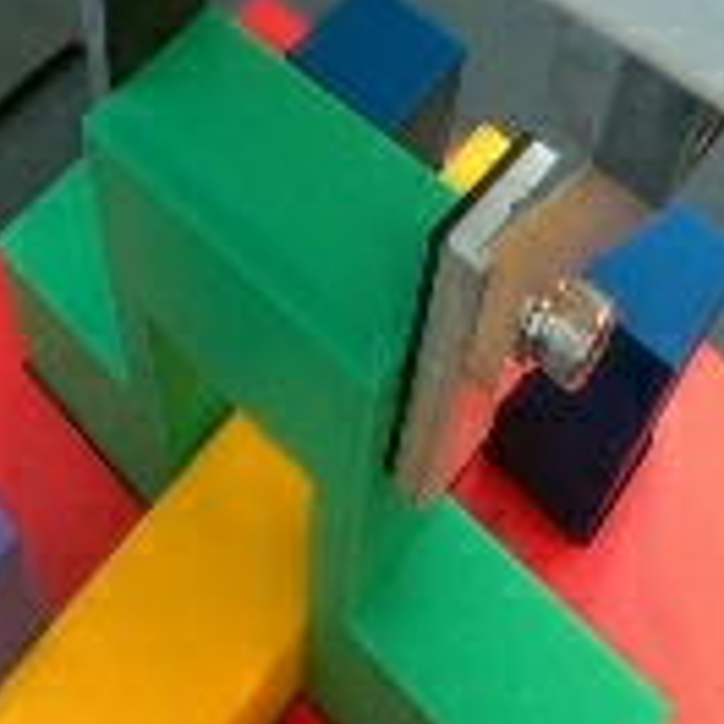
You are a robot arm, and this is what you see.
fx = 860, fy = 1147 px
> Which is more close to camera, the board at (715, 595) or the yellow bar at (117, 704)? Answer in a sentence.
Weighing the board at (715, 595) against the yellow bar at (117, 704) for camera distance, the nearer is the yellow bar.
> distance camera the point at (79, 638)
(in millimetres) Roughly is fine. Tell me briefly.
The point at (79, 638) sits 161 millimetres from the camera.
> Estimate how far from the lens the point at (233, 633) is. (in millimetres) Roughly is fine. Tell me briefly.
The point at (233, 633) is at a depth of 166 millimetres.
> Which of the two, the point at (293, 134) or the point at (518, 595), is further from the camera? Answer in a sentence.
Comparing the point at (293, 134) with the point at (518, 595), the object at greater depth is the point at (518, 595).
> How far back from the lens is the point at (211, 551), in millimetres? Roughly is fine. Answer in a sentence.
From the lens, the point at (211, 551) is about 174 millimetres away.
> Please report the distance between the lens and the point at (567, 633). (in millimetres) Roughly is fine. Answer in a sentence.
The point at (567, 633) has a depth from the camera of 162 millimetres.
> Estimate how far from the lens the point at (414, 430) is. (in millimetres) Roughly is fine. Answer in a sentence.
The picture puts the point at (414, 430) at a depth of 124 millimetres.
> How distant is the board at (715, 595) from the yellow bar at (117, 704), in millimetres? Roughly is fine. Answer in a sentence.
Between the yellow bar at (117, 704) and the board at (715, 595), the distance is 142 millimetres.
